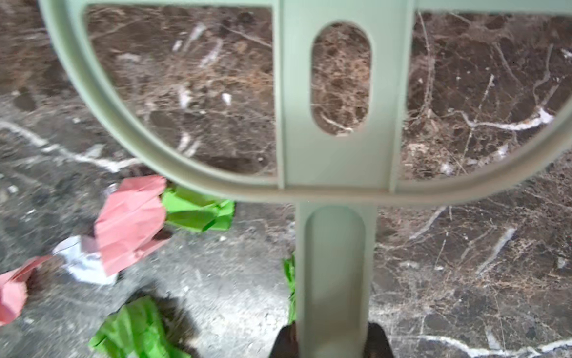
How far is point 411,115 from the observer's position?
22.9cm

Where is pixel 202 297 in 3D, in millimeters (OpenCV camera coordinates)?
(-60, 82, 262)

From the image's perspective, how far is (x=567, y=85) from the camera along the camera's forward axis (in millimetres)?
214

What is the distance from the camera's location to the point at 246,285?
0.843 feet

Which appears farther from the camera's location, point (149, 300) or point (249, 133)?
point (149, 300)

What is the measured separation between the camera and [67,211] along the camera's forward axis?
266 mm

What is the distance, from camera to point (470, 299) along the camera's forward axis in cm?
23.9

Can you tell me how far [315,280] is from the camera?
80 millimetres

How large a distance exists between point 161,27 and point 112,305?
196mm

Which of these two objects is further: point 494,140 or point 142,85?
point 142,85

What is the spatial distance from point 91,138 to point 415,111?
0.777ft

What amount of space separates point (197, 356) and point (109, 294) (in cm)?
7.9

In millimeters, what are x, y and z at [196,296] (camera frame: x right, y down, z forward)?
(-64, 81, 262)

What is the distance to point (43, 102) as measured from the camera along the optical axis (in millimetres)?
259

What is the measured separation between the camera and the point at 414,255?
0.787ft

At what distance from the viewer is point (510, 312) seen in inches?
9.30

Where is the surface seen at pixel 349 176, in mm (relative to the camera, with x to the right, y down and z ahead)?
(14, -1, 69)

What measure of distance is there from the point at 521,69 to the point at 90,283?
1.139ft

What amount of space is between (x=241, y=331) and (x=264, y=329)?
1.8 cm

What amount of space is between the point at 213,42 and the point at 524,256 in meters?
0.27
